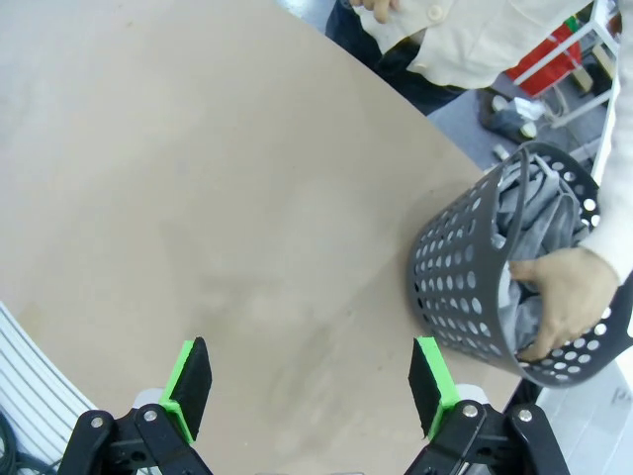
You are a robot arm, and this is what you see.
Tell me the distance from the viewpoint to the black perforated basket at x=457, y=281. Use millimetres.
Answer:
316 millimetres
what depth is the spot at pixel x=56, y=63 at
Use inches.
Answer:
15.4 inches
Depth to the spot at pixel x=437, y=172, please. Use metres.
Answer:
0.499 metres
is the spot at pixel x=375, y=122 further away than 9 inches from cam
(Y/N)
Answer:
Y
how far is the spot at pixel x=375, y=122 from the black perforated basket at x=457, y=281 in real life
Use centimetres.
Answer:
27.6 centimetres
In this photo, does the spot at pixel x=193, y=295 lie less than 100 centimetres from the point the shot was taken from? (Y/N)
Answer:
Y
